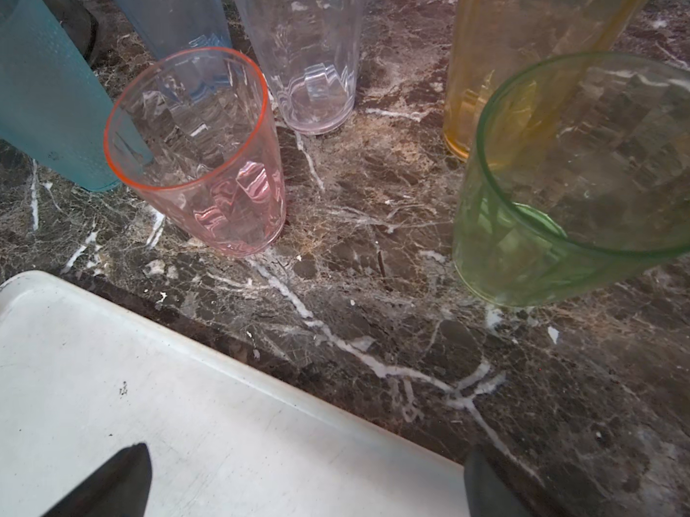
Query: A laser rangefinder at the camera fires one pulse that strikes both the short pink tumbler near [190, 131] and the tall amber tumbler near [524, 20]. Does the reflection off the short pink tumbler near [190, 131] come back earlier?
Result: No
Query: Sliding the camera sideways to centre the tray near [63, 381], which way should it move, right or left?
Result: Left
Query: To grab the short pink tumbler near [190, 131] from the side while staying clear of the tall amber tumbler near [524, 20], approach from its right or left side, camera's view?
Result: Left
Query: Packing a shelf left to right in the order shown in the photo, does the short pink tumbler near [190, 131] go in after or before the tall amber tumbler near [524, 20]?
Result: Before
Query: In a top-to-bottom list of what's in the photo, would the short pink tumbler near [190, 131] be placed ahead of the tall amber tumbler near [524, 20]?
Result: No
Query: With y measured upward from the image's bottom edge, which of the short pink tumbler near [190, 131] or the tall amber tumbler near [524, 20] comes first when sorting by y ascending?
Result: The short pink tumbler
